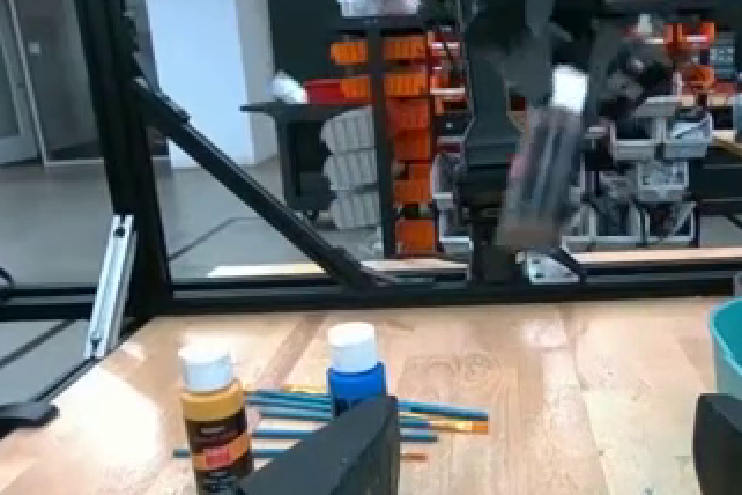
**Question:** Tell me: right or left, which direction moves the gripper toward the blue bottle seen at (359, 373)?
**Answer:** Left

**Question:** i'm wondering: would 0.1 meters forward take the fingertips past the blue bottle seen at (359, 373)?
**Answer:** No

